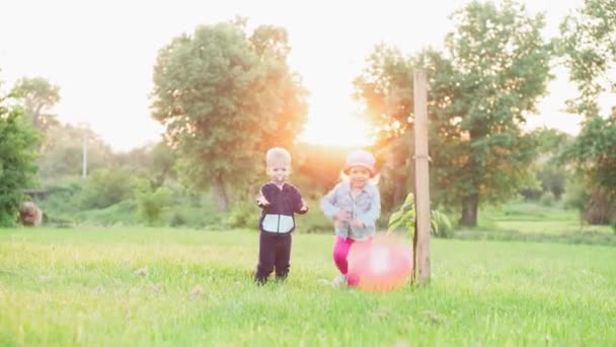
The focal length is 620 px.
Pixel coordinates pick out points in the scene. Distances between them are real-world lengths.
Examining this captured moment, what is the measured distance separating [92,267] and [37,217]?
2868 centimetres

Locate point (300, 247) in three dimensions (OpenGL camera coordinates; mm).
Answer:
(-274, -2649, -22484)

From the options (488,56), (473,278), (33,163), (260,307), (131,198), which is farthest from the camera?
(131,198)

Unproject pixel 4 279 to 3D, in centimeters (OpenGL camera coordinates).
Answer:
(-350, -122, -719)

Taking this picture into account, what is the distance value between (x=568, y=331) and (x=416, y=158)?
2.88 m

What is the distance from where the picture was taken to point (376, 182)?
28.6ft

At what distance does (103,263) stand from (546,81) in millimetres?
38635

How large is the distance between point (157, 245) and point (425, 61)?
32.0 metres

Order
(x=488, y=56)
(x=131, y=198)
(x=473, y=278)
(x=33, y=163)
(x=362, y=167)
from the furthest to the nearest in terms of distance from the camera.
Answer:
(x=131, y=198) > (x=488, y=56) > (x=33, y=163) > (x=473, y=278) > (x=362, y=167)

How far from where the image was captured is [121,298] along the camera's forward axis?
233 inches

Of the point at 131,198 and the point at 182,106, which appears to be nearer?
the point at 182,106

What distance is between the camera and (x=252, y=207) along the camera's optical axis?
140ft

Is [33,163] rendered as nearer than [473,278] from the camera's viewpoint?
No

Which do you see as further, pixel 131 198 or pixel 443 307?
pixel 131 198

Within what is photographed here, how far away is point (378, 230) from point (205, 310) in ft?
110

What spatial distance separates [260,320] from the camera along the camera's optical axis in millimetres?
5250

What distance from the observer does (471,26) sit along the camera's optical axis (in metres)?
42.4

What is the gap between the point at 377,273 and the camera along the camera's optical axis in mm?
8086

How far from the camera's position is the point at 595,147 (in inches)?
1361

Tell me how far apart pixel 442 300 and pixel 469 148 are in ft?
122

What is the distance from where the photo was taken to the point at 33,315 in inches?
186

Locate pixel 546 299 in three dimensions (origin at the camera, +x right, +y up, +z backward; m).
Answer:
(2.80, -1.48, -7.33)

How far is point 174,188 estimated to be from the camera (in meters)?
62.9
